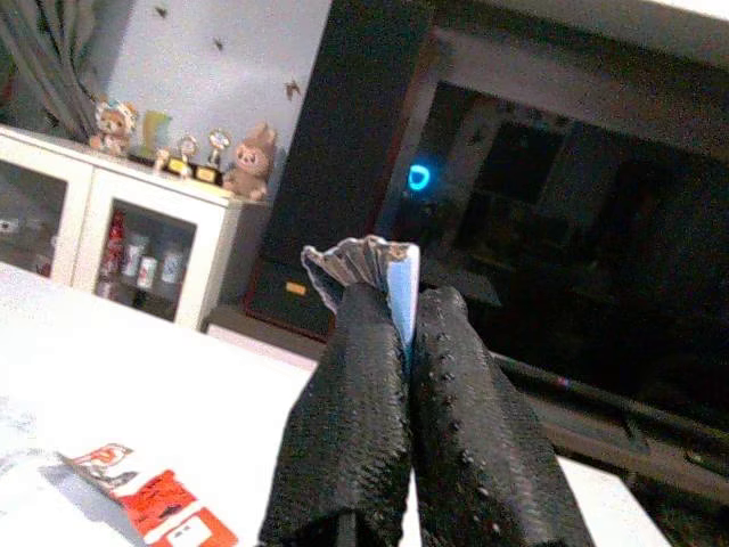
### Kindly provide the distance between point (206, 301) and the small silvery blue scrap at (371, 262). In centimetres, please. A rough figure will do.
115 centimetres

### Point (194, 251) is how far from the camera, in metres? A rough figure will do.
1.13 metres

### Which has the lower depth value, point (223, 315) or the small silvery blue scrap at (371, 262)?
the small silvery blue scrap at (371, 262)

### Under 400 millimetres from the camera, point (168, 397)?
no

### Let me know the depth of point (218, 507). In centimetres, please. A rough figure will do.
38 centimetres

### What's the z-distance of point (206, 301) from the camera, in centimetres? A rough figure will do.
117 centimetres

